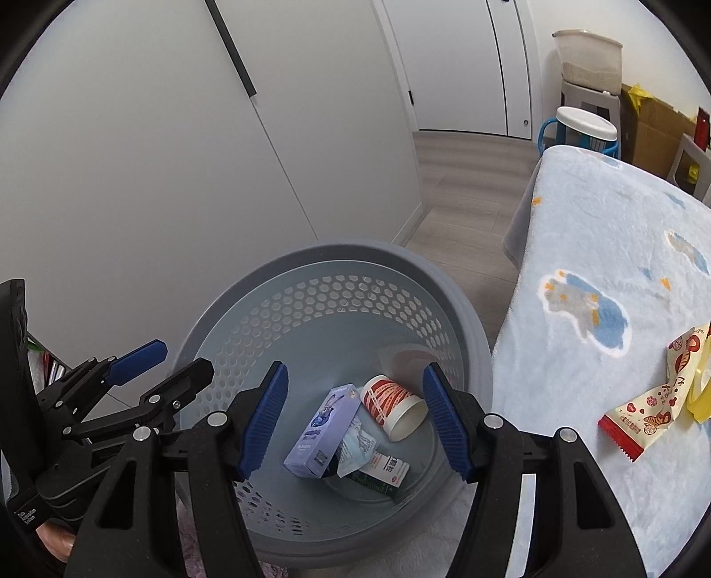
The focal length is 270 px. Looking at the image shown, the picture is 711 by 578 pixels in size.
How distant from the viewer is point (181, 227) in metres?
0.345

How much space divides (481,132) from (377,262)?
5.672 ft

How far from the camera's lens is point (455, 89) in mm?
1231

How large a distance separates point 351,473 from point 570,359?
30.8 cm

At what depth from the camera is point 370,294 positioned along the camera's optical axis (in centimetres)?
27.6

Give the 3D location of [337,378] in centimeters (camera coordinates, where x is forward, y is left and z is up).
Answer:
(39.3, 2.7, -11.9)

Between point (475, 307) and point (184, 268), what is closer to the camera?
point (184, 268)

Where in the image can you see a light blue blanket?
[600, 248]

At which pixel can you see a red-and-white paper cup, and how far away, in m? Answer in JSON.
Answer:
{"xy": [393, 404], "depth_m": 0.332}

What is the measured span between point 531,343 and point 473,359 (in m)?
0.054

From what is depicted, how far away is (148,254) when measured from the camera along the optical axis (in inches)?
12.27

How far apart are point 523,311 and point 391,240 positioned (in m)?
0.730

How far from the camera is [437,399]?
9.6cm

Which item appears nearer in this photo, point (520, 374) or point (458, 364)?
point (520, 374)

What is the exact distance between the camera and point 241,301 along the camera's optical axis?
26.8 cm

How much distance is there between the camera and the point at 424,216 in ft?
3.280

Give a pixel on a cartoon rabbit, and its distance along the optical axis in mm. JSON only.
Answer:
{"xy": [321, 428], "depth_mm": 321}

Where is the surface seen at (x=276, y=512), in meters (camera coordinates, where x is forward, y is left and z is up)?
(0.171, 0.067, -0.182)

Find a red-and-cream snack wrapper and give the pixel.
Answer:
(649, 408)

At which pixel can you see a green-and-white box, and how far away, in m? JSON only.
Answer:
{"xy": [381, 474], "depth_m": 0.301}

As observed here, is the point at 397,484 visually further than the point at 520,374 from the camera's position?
Yes

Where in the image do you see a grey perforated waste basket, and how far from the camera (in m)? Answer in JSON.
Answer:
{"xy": [337, 254], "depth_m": 0.255}

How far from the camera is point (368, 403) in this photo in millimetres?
359
